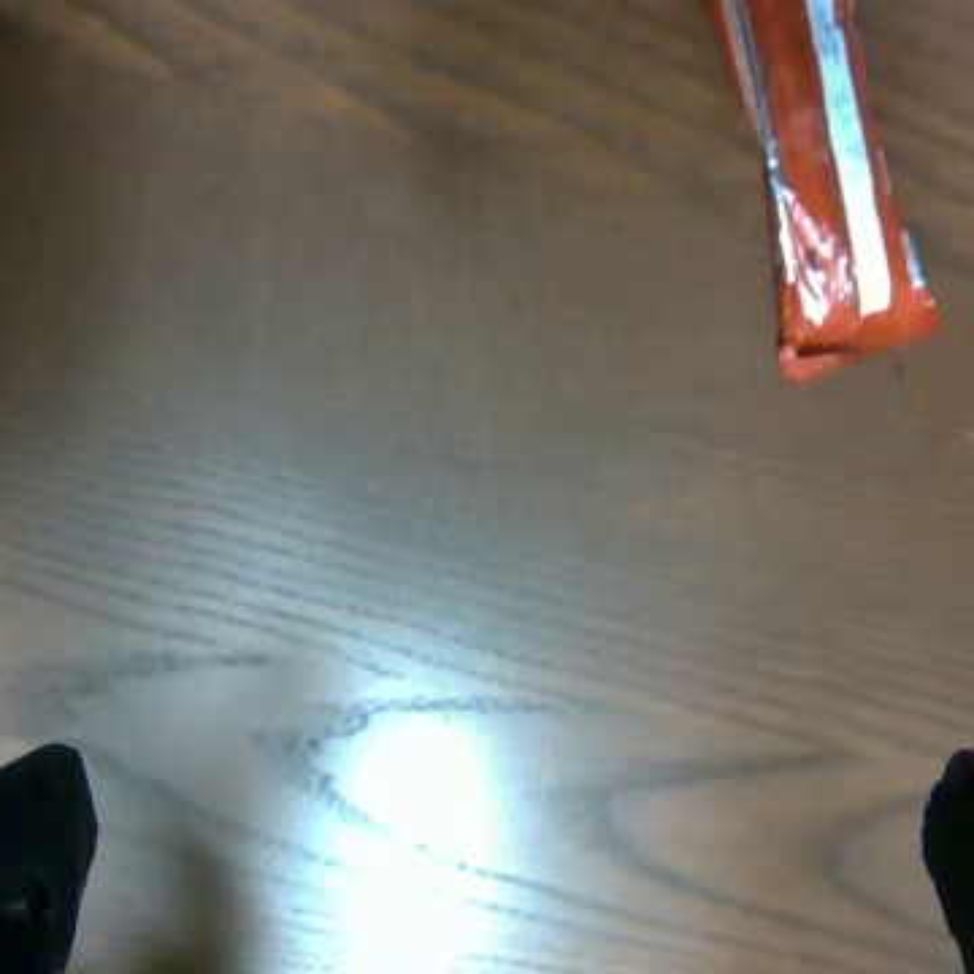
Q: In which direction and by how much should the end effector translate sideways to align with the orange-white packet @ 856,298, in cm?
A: 11.2 cm to the right
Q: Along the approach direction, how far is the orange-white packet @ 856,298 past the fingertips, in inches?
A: approx. 8.1 in
